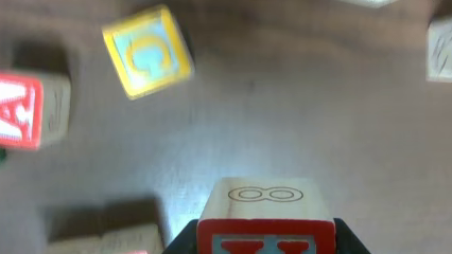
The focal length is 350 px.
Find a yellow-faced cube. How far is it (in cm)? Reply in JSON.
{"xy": [148, 50], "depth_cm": 14.7}
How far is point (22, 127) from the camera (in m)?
0.146
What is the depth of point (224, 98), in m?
0.185
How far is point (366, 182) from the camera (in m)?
0.203
